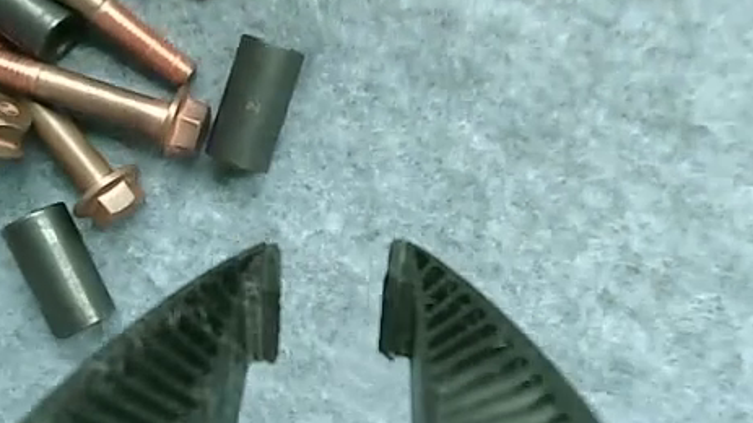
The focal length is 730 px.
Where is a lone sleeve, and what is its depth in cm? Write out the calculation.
Location: (256, 104)
Edges: (222, 98), (284, 118)
Size in pixels = sqrt((284 - 222)^2 + (118 - 98)^2) = 65 px
Actual size ≈ 1.7 cm
Distance from the camera = focal length * actual size / size in pixels = 730 * 1.7 / 65 = 19.1 cm
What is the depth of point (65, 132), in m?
0.20
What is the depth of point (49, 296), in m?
0.20
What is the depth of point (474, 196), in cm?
20.1
